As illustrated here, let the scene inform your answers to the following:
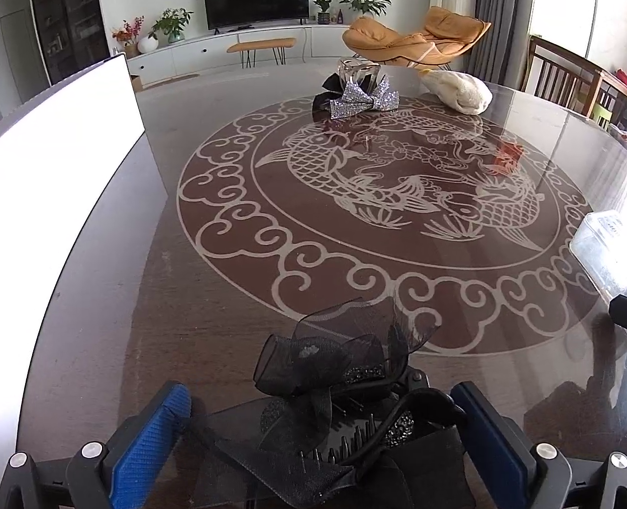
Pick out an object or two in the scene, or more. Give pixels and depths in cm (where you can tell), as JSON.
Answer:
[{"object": "silver sequin bow clip", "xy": [365, 99], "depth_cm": 27.4}, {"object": "large white board", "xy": [23, 159]}, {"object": "dark brown tabletop", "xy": [134, 299], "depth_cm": 14.3}]

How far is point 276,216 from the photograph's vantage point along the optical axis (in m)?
0.18

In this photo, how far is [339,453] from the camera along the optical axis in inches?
3.11

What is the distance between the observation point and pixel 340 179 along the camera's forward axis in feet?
0.68

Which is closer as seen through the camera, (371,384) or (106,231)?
(371,384)

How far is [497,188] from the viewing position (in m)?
0.21

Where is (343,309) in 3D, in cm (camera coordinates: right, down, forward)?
(1.4, 2.5, 13.7)

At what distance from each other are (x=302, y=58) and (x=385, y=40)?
100.9 cm

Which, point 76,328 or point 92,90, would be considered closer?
point 76,328

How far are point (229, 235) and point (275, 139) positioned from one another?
121mm

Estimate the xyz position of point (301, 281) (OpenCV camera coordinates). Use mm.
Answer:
(-6, 13, 149)

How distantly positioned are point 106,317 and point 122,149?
0.655 ft

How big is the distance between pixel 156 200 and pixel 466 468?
0.24 m

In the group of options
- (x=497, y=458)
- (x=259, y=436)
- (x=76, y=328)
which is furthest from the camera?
(x=76, y=328)

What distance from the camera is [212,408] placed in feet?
0.35

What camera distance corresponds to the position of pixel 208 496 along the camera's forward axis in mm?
71

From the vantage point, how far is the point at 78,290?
149 millimetres

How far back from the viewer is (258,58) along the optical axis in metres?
2.13
